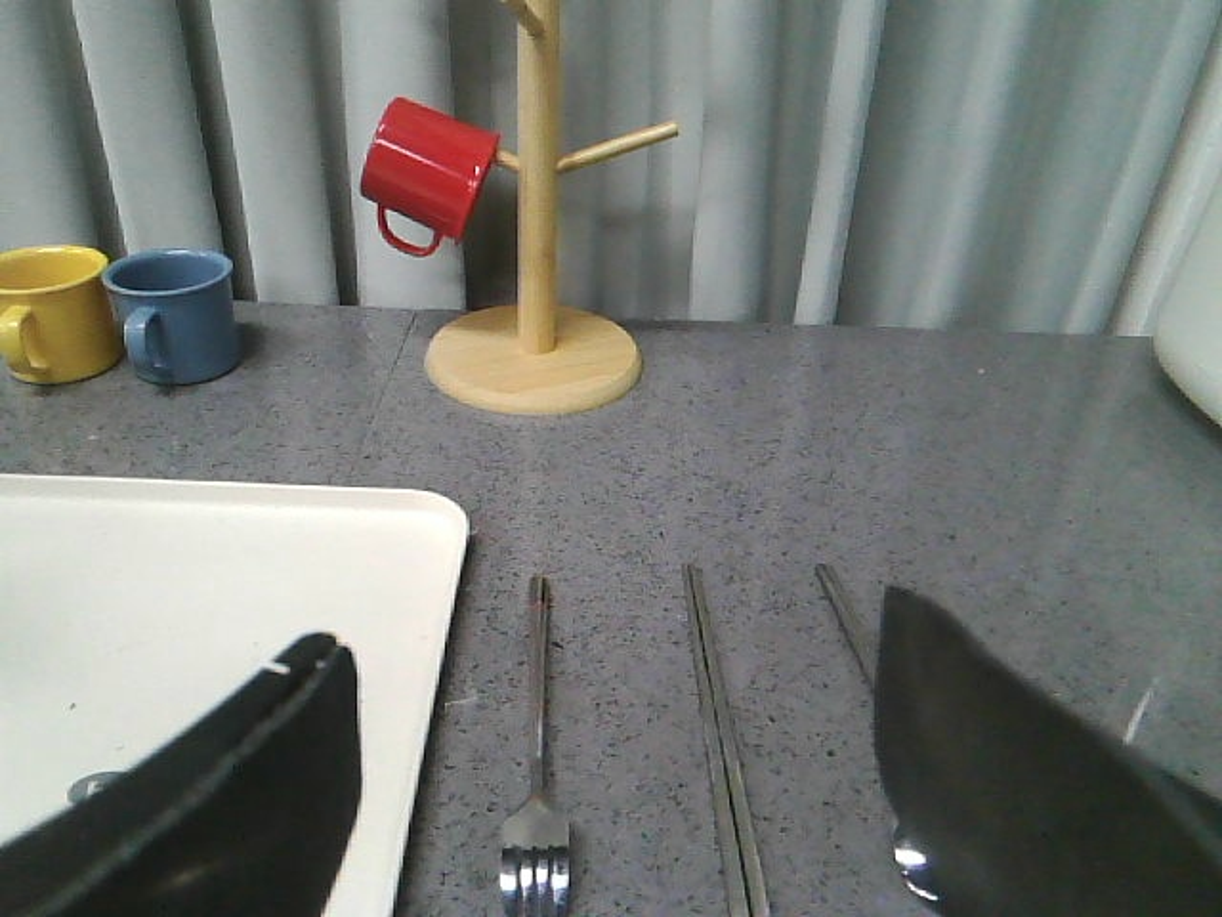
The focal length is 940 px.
Is the right half of the image free of the blue mug at <172, 295>?

yes

Which way does the yellow mug at <58, 323> slide in the picture if it's pulled toward the red mug at <426, 161>, left or right?

right

To tow the red mug at <426, 161> closer to the centre of the photo, which side of it should the rope be tied to, left or right?

right

To centre the tray at <149, 593> by trimming the frame, which side should I trim, left or right?

right

